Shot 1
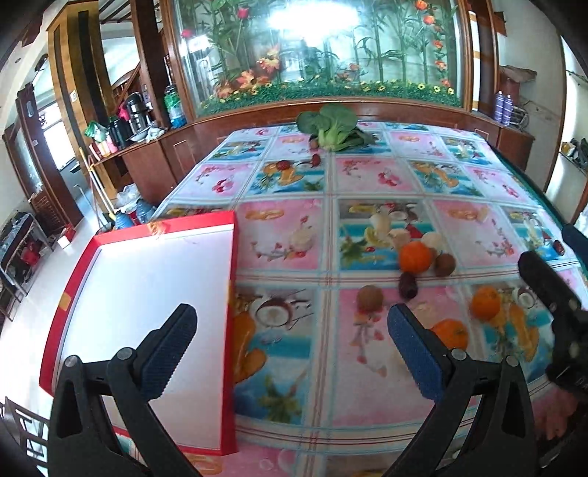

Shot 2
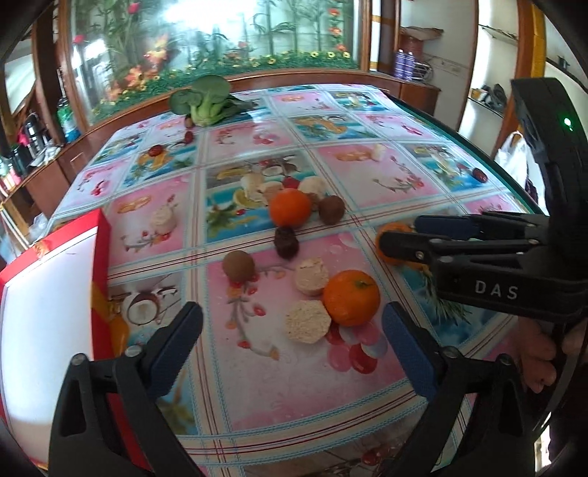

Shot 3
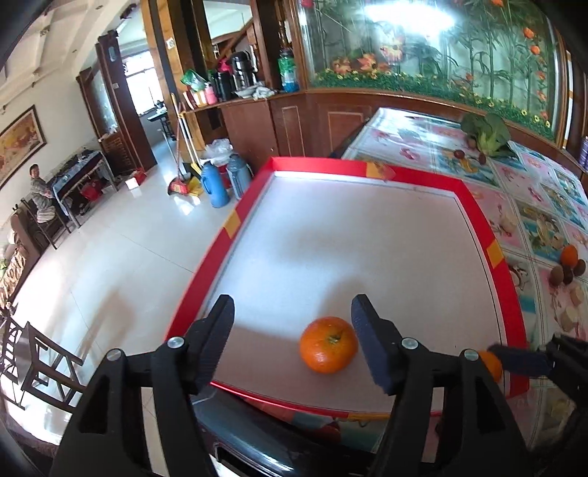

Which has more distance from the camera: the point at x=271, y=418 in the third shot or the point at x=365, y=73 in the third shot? The point at x=365, y=73 in the third shot
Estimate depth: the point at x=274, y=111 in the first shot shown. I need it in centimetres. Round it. 114cm
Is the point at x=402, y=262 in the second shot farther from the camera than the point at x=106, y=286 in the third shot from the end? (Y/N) N
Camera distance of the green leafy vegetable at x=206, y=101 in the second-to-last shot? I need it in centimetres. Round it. 34cm
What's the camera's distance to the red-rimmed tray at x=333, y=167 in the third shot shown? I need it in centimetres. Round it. 27cm
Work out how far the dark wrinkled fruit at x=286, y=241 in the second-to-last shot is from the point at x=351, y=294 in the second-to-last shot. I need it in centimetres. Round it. 7cm
